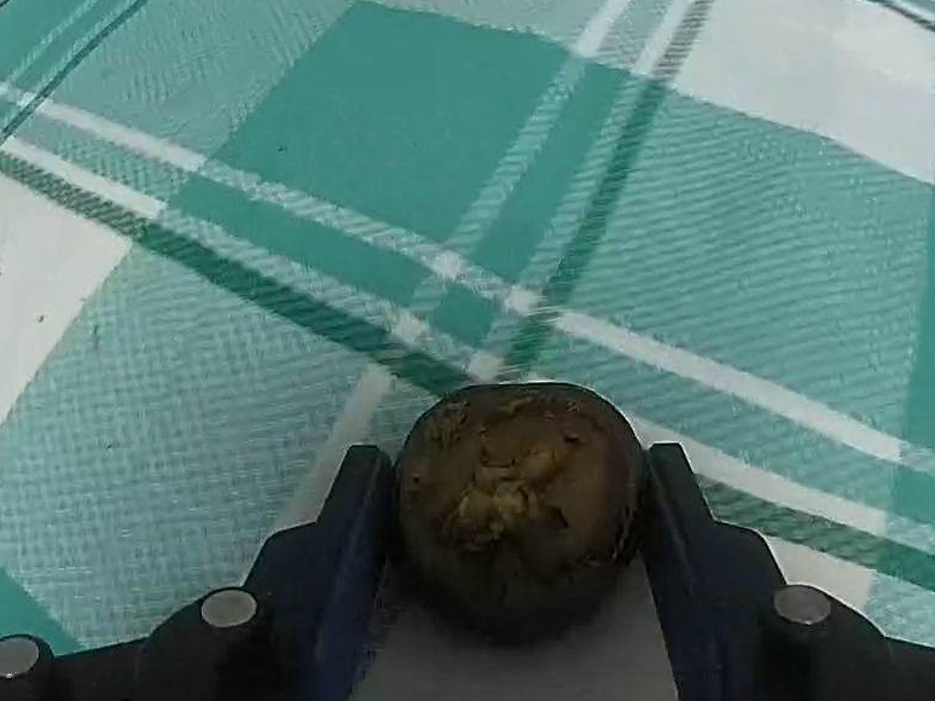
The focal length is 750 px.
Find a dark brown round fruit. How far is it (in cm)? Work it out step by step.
Position in the image: (515, 478)
Edges: (399, 513), (637, 513)
Size in pixels = 637 − 399 = 238 px
Real size ≈ 3.4 cm
Distance from the camera = focal length × real size / size in pixels = 750 × 3.4 / 238 = 10.7 cm
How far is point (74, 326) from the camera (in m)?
0.14
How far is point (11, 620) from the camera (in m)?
0.11
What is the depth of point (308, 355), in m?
0.14
